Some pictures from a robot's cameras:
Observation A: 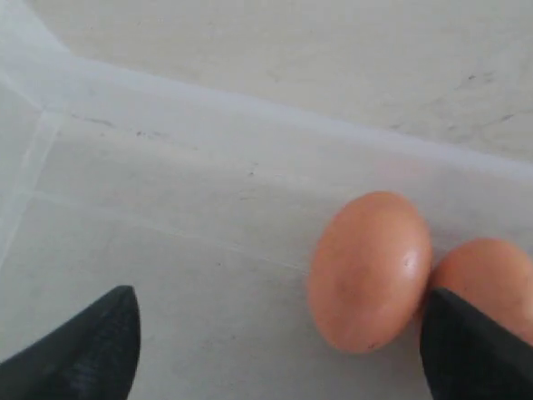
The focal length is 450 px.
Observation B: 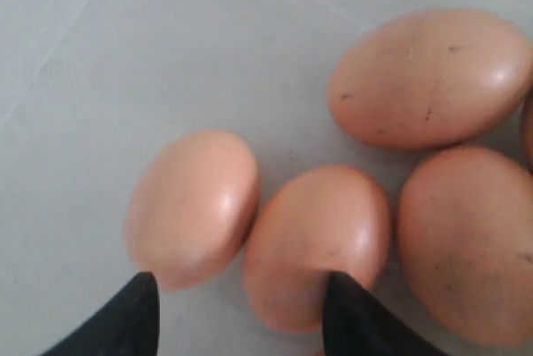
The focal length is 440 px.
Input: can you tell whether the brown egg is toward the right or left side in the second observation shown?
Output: right
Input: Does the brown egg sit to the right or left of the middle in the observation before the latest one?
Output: right
